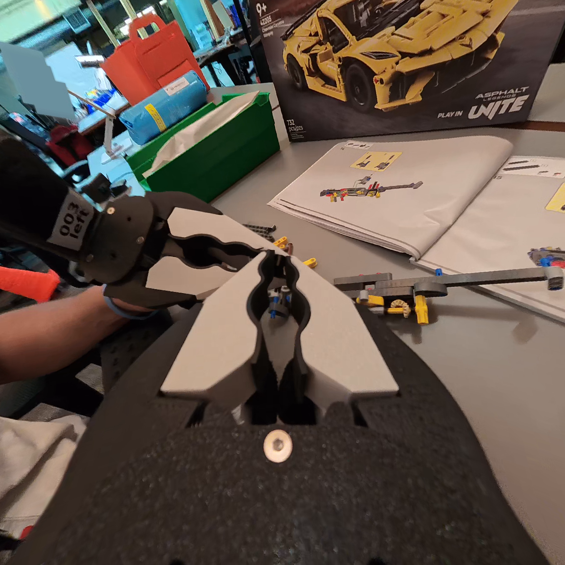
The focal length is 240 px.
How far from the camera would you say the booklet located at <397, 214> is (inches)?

Maybe 11.0 inches.

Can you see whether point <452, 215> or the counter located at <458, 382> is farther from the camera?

The farther one is point <452, 215>.

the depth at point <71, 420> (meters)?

0.320 meters from the camera.

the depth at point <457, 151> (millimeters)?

Close to 295 millimeters.

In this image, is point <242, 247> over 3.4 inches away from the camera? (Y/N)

Y

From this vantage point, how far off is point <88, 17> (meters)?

Depth: 4.279 meters.

